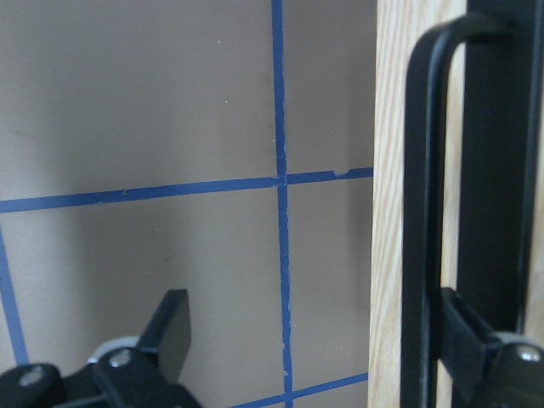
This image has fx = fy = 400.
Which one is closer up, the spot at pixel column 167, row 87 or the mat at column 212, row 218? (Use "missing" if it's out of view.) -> missing
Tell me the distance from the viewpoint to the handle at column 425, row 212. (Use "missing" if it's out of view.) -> About 12.5 cm from the camera.
